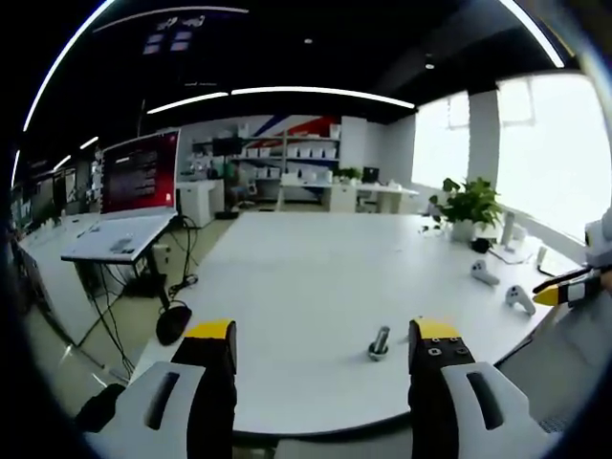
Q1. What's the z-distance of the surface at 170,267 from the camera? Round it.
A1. Approximately 1.9 metres

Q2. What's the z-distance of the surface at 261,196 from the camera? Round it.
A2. Approximately 5.0 metres

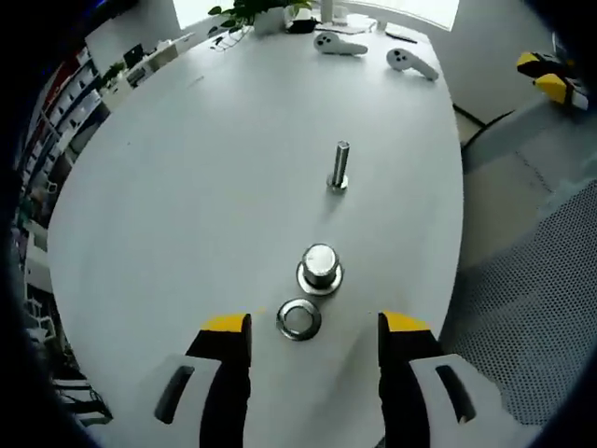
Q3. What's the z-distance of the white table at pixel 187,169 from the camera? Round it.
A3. Approximately 0.2 metres

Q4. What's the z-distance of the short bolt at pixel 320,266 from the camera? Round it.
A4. Approximately 0.1 metres

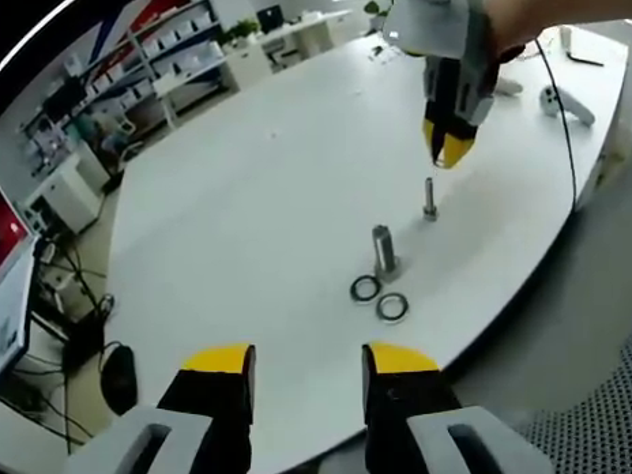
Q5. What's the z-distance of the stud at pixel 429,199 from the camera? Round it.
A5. Approximately 0.3 metres

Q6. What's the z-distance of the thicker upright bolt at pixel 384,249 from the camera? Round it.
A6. Approximately 0.3 metres

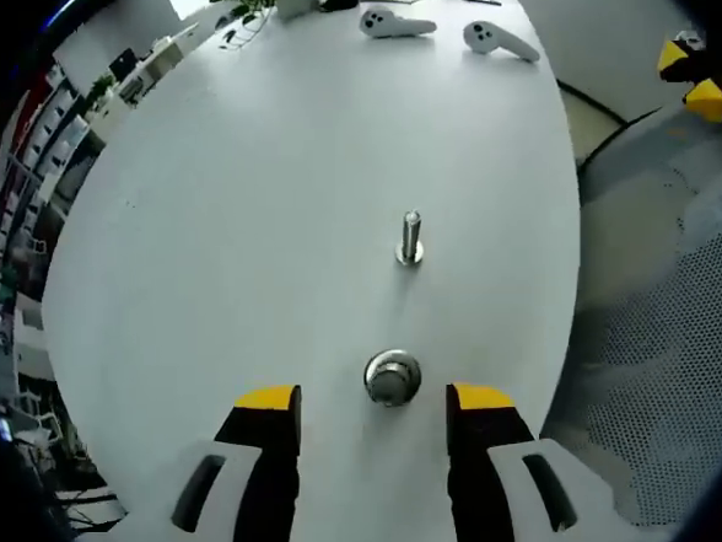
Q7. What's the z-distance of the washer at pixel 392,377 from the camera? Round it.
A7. Approximately 0.1 metres

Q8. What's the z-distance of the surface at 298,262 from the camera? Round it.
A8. Approximately 0.2 metres

